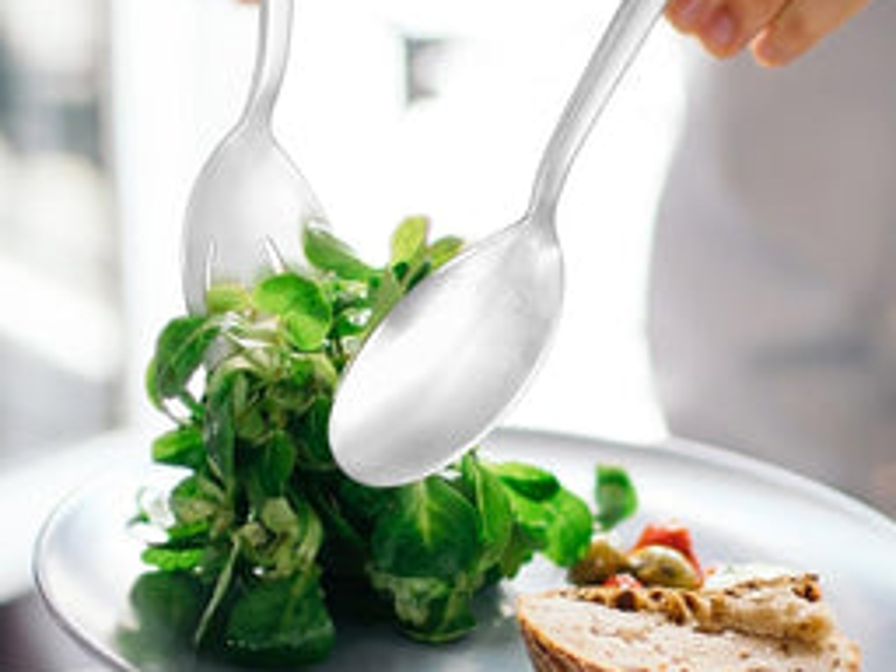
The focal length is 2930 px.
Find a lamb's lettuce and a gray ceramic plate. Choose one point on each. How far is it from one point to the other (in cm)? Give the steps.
Lamb's lettuce: at (295, 495), depth ≈ 88.3 cm
Gray ceramic plate: at (491, 656), depth ≈ 89.3 cm
Difference across the image ≈ 7.6 cm
Depth difference = 89.3 − 88.3 = 1.0 cm
Total distance = √(difference across the image² + depth difference²) = √(7.6² + 1.0²) = 7.7 cm
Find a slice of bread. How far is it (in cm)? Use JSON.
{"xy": [694, 656], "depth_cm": 89.2}
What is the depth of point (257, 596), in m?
0.851
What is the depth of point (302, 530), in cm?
86.7
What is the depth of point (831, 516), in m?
1.001
